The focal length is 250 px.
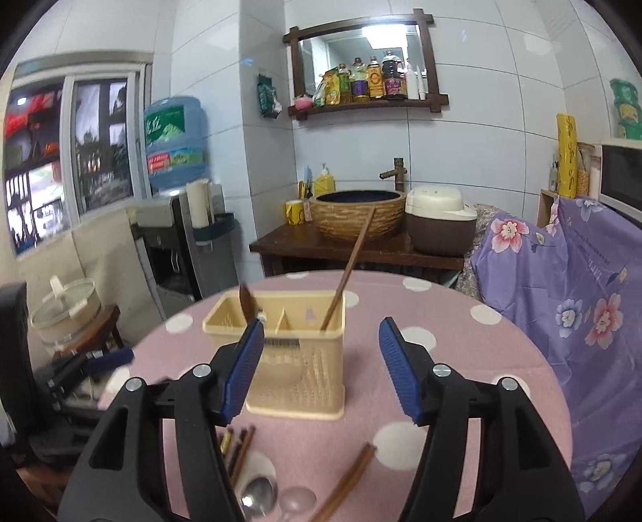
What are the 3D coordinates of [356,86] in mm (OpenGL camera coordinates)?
(156, 760, -887)

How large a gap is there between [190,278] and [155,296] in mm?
342

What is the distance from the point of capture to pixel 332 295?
0.267 m

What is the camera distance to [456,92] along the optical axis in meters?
0.797

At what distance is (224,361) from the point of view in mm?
82

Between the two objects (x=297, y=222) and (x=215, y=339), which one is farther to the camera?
(x=297, y=222)

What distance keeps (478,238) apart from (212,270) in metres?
1.029

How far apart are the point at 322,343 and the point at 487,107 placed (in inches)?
47.36

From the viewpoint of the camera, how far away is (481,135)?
0.837 meters

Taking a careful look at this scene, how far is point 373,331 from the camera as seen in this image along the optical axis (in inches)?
16.64

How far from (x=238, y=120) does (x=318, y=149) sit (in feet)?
1.502

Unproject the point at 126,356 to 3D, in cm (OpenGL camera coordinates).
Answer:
(-18.6, -9.3, -16.7)

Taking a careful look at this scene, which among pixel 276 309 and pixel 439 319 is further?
pixel 439 319

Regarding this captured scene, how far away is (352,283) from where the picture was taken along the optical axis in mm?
593

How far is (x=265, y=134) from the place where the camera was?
97.1cm

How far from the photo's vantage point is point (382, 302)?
50.6cm

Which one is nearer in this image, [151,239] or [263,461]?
[263,461]

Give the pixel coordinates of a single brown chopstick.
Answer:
(347,480)
